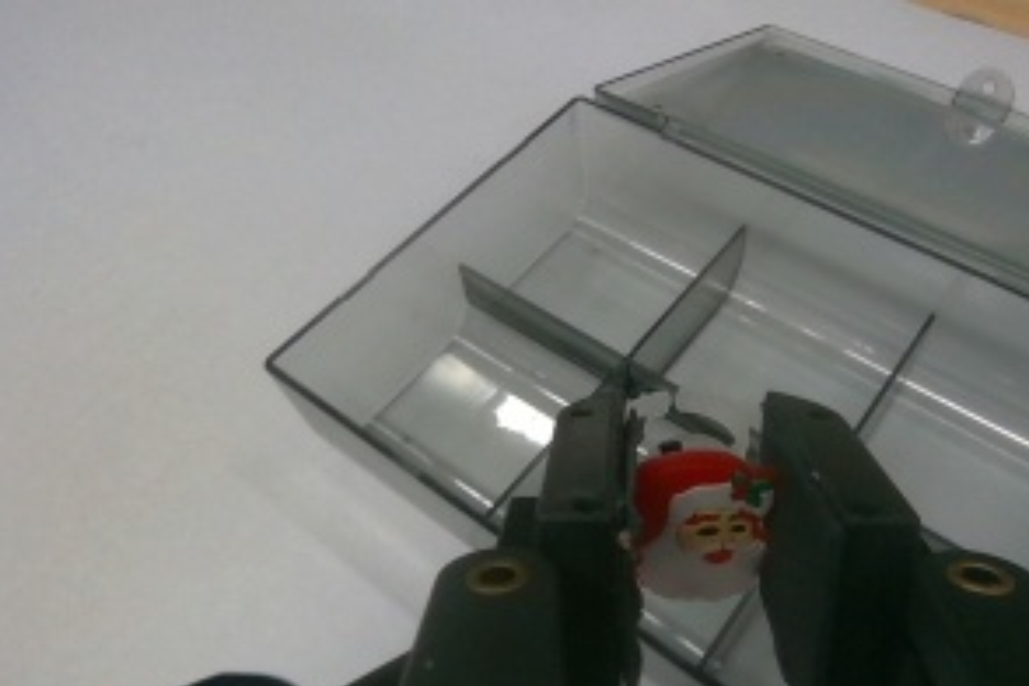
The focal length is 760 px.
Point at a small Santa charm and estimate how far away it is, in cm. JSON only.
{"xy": [705, 495], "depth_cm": 8.8}
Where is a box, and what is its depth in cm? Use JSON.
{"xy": [796, 222], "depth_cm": 21.5}
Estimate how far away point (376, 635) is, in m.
0.19
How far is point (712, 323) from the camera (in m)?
0.23
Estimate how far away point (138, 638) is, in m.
0.19
